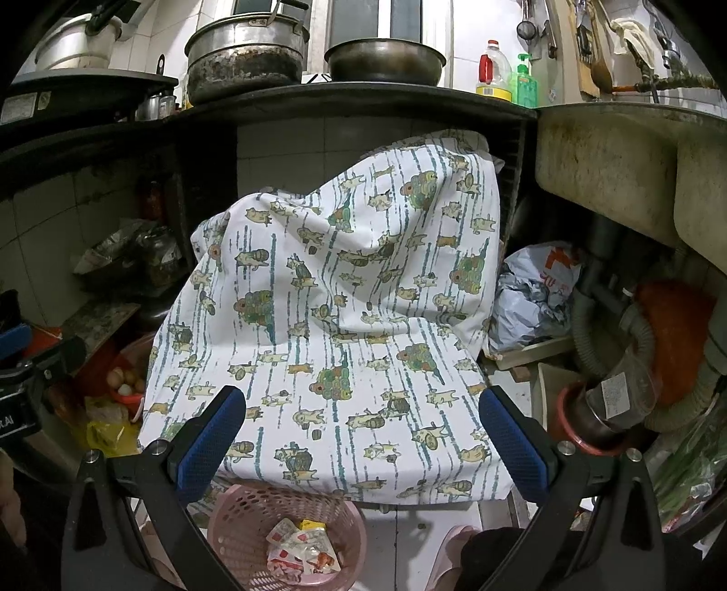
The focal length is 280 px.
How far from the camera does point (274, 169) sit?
30.30 inches

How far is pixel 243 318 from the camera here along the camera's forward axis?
1.460ft

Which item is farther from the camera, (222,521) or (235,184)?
(235,184)

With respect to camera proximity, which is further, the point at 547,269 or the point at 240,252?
the point at 547,269

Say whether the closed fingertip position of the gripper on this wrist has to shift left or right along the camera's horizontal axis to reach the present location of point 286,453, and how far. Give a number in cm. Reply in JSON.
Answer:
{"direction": "left", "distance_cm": 9.9}

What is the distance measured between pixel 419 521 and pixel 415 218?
2.072ft

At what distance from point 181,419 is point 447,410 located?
400mm

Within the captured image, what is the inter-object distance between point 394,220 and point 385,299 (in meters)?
0.168

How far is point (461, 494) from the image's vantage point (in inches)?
12.53

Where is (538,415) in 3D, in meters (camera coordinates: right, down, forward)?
(0.392, 0.245, 0.502)

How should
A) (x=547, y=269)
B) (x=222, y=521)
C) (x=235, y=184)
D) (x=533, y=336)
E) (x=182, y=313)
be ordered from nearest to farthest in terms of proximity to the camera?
(x=222, y=521) → (x=182, y=313) → (x=547, y=269) → (x=533, y=336) → (x=235, y=184)

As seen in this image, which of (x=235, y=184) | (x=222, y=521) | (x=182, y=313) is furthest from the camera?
(x=235, y=184)

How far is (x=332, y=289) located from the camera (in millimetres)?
494

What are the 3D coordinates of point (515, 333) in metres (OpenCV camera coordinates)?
(0.350, 0.063, 0.574)

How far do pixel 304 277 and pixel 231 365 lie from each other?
0.200 m

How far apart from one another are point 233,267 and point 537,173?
23.57 inches

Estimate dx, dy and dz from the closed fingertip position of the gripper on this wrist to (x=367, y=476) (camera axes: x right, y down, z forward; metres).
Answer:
(0.004, 0.171, 0.166)

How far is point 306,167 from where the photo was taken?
2.514ft

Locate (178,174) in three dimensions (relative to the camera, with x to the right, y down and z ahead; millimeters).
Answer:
(-441, -313, 504)

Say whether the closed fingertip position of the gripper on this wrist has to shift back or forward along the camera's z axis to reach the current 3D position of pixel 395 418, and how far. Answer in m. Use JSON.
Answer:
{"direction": "forward", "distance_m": 0.241}

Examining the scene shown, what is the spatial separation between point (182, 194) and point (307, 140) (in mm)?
399

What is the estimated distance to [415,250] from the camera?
50.2 centimetres

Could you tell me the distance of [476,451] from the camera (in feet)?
1.037

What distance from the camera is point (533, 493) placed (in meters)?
0.058

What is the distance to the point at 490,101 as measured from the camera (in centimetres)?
35.9

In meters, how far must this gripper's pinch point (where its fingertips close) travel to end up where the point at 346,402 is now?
0.287
